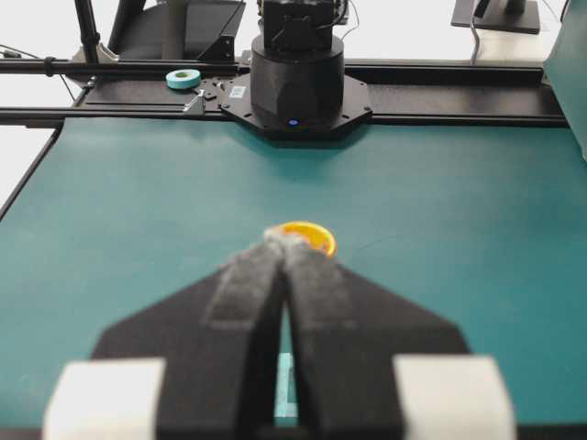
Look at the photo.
- farther from camera (the point at column 526, row 397 vs the point at column 458, row 156): point at column 458, row 156
- camera-to-point at column 550, row 192 distance (centimeters): 56.1
- the point at column 497, row 49 camera distance (centimeters): 95.0
- est. distance the point at column 550, row 192 to the point at column 497, row 49 (centimeters): 47.1
- estimated depth of the point at column 517, row 342 (centimeters): 40.9
- the point at column 126, row 293 camera distance (centimeters): 44.8
